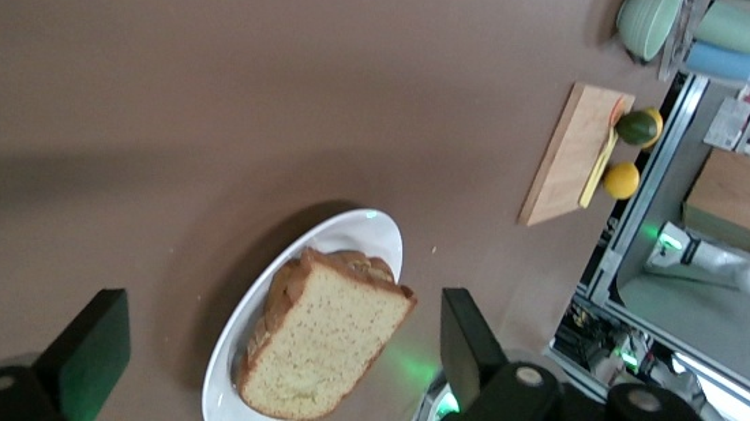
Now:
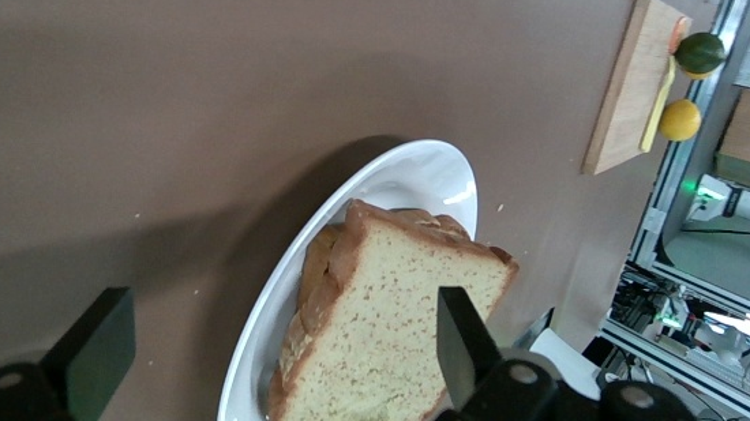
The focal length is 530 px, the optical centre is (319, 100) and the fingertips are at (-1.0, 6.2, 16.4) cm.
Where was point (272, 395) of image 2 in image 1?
[240, 369]
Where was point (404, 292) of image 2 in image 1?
[334, 310]
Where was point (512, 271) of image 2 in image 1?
[412, 304]
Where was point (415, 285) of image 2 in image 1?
[342, 306]
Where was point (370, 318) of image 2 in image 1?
[309, 325]
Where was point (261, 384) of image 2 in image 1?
[234, 362]
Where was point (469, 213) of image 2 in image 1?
[395, 257]
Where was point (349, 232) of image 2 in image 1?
[301, 267]
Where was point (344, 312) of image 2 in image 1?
[292, 320]
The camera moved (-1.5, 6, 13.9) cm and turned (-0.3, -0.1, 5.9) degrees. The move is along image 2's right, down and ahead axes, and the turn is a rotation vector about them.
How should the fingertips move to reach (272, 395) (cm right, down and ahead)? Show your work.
Match in image 1: (240, 369)
Lens distortion: small
Corrected for the turn = (240, 369) rotated by (0.3, 0.1, -5.9) degrees = (269, 372)
Shift in y = 372 - 395 = -23 px
Pixels from centre = 372 - 100 = 272 px
Depth = (focal length * move down - pixels from centre * move ahead) / shift = (530 * 6 - 272 * 13.9) / (-23) = (3180 - 3780.8) / (-23) = -600.8 / (-23) = 26.1 cm
Right of the camera ~ -2.4 cm
Down from the camera ~ 14.7 cm
From the fingertips = (right, down, depth) - fingertips = (-2.4, 14.7, 26.1) - (-1.0, 6.2, 16.4) = (-1.4, 8.5, 9.7) cm
Between the fingers? no
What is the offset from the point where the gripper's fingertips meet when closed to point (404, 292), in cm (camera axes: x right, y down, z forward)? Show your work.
Match in image 1: (334, 310)
Lens distortion: small
Corrected for the turn = (334, 310) rotated by (0.3, 0.1, -5.9) degrees = (356, 304)
Shift in x = 356 - 404 = -48 px
Pixels from centre = 356 - 319 = 37 px
Depth = (focal length * move right - pixels from centre * move ahead) / shift = (530 * (-1.5) - 37 * 13.9) / (-48) = (-795 - 514.3) / (-48) = -1309.3 / (-48) = 27.3 cm
Right of the camera = (x - centre x) * depth / focal length = (404 - 319) * 27.3 / 530 = 4.4 cm
Down from the camera = (y - centre y) * depth / focal length = (292 - 100) * 27.3 / 530 = 9.9 cm
From the fingertips = (right, down, depth) - fingertips = (4.4, 9.9, 27.3) - (-1.0, 6.2, 16.4) = (5.4, 3.7, 10.9) cm
Between the fingers? no
